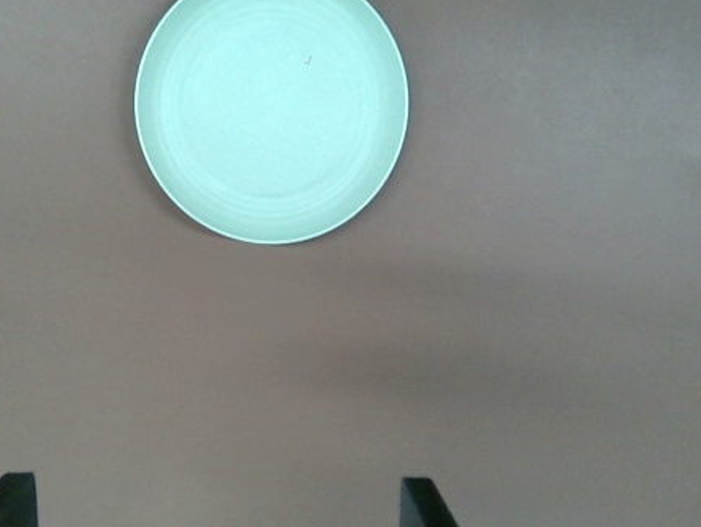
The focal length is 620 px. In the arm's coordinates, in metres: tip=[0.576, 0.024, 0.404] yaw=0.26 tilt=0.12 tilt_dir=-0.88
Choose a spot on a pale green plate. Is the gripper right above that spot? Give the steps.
Pale green plate: at (269, 103)
Spot straight below the gripper: (225, 236)
Offset right in the image ≈ 0.041 m
Offset up in the image ≈ 0.111 m
Image right, in the arm's axes = (cos(yaw), sin(yaw)) = (cos(0.26), sin(0.26)) = (0.966, 0.257)
Image up, in the arm's axes = (-sin(yaw), cos(yaw)) = (-0.257, 0.966)
Move = offset right × image right + offset up × image up = 0.041 × (0.966, 0.257) + 0.111 × (-0.257, 0.966) = (0.011, 0.118) m
Target = tip + move = (0.576, 0.024) + (0.011, 0.118) = (0.587, 0.142) m
Length of the move = √(0.011² + 0.118²) = 0.119 m
Lined up (within 0.02 m)? 0.119 ≥ 0.02, so no
